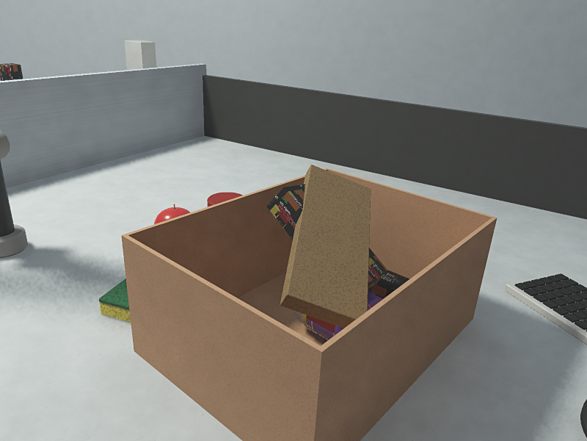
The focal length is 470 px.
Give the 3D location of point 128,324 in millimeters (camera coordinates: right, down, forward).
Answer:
(-236, 149, 680)

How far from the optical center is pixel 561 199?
1148 millimetres

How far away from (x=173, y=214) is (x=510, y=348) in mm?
592

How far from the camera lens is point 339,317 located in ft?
1.763

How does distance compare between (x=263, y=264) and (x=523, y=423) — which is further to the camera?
(x=263, y=264)

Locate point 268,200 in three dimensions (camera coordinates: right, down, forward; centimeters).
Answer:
(-3.9, -3.1, 73.6)

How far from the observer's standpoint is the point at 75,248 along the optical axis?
2.894 ft

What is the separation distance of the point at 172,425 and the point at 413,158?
99.9 cm

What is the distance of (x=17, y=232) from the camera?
33.53 inches

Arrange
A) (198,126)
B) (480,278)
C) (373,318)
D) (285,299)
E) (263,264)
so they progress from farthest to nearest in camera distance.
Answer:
(198,126) > (263,264) > (480,278) > (285,299) > (373,318)

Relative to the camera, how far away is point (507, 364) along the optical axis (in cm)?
63.8

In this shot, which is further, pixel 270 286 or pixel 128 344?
pixel 270 286

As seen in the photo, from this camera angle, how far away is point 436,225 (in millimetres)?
723

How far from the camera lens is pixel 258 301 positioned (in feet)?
2.437

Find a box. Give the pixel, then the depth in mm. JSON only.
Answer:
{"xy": [330, 251], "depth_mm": 593}

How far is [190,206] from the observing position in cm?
109.3

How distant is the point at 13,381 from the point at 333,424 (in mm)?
392

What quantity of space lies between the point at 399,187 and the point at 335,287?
77.9cm
